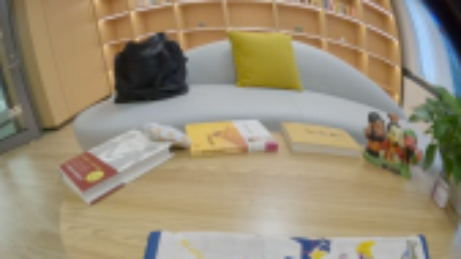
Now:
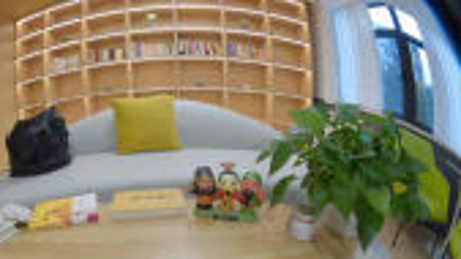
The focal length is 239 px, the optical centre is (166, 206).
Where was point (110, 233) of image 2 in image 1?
[299, 166]
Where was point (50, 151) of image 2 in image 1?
[167, 76]
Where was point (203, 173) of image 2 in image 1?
[376, 119]
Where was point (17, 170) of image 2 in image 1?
[125, 96]
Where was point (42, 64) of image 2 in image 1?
[125, 0]
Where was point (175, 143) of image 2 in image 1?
[297, 83]
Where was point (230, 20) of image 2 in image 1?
out of view
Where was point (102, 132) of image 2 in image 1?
[218, 62]
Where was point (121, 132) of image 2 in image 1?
[241, 64]
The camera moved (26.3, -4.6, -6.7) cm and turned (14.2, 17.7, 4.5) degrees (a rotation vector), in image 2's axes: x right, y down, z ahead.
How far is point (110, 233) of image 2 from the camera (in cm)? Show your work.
Same point in image 1: (299, 166)
Lens distortion: too large to triangulate
Depth by eye ≈ 57.3 cm
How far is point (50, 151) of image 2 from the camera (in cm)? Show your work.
Same point in image 1: (167, 76)
Lens distortion: too large to triangulate
Depth by eye ≈ 115.8 cm
